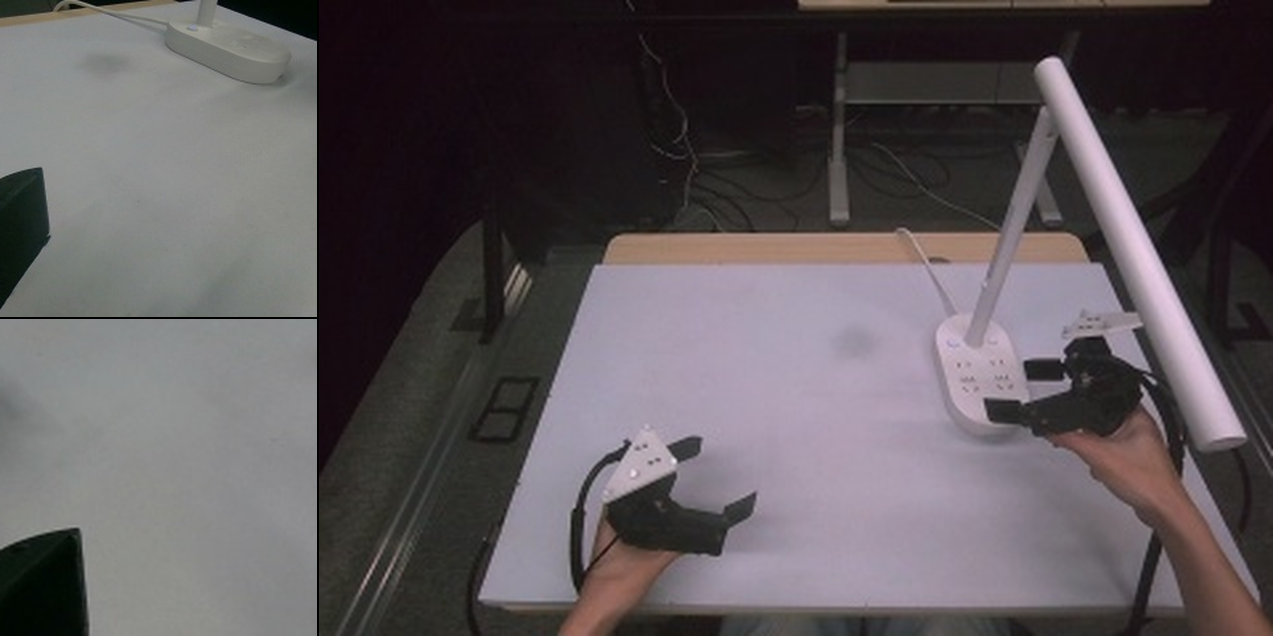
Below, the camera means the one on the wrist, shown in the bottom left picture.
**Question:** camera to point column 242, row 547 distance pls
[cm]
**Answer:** 24.9

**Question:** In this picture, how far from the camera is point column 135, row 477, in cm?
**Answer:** 31.5

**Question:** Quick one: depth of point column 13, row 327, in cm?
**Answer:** 50.2

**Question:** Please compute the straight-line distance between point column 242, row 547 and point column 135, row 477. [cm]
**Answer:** 9.2

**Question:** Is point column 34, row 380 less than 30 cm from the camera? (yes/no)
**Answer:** No

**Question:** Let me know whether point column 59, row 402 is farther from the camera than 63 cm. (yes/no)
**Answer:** No

